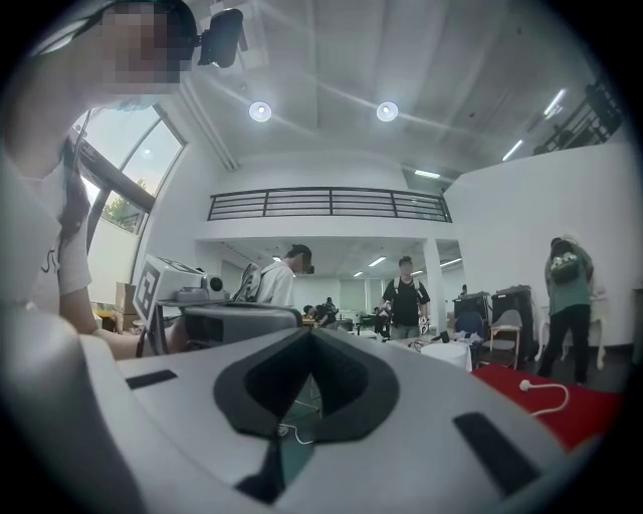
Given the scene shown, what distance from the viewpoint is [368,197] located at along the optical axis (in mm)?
3344

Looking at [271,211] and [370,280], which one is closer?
[271,211]

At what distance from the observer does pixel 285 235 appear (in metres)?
2.978

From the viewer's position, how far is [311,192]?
340.0 centimetres

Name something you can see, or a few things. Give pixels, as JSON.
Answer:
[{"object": "plug", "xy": [522, 384]}, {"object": "red table", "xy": [582, 415]}]

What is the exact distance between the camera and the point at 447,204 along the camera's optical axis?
307.8 cm

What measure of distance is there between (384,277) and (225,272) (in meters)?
5.605

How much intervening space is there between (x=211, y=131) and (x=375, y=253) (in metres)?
5.361

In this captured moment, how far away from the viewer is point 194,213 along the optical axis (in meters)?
2.861

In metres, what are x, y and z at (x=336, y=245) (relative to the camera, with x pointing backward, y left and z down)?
(-3.807, -0.399, -0.254)

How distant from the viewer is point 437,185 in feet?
11.780

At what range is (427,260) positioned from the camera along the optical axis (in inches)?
111.69

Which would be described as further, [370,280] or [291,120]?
[370,280]

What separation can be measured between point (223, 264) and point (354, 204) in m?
4.064

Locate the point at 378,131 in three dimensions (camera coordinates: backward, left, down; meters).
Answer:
(-3.112, -1.490, -3.205)

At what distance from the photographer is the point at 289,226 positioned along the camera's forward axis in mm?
3027

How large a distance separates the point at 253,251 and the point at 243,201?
161.4 centimetres

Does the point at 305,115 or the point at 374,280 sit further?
the point at 374,280
